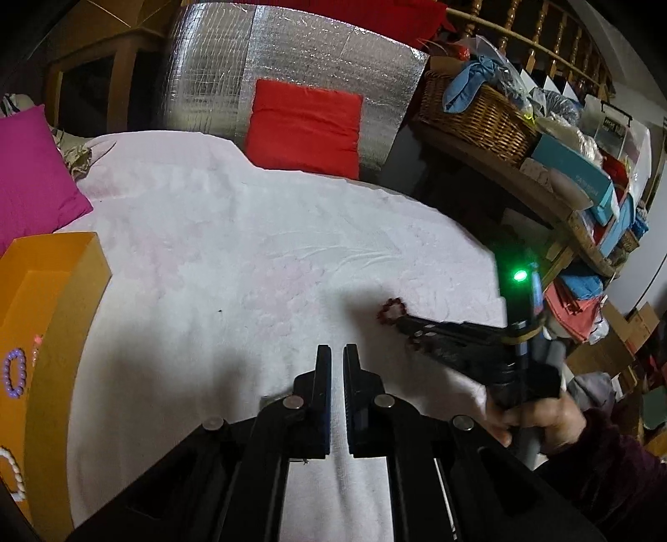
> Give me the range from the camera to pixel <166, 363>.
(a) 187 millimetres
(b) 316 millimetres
(a) 187 millimetres
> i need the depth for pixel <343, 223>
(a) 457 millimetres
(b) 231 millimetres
(a) 457 millimetres
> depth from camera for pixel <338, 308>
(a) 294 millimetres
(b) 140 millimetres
(a) 294 millimetres
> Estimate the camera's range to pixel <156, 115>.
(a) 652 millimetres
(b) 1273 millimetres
(a) 652 millimetres
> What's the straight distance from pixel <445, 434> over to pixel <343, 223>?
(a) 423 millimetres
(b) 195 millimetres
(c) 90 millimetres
(a) 423 millimetres
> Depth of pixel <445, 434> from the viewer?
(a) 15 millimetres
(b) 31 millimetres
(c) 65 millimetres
(c) 65 millimetres
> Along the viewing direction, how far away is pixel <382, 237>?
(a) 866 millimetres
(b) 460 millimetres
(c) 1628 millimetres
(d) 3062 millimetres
(b) 460 millimetres
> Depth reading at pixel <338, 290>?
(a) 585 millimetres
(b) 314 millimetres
(b) 314 millimetres
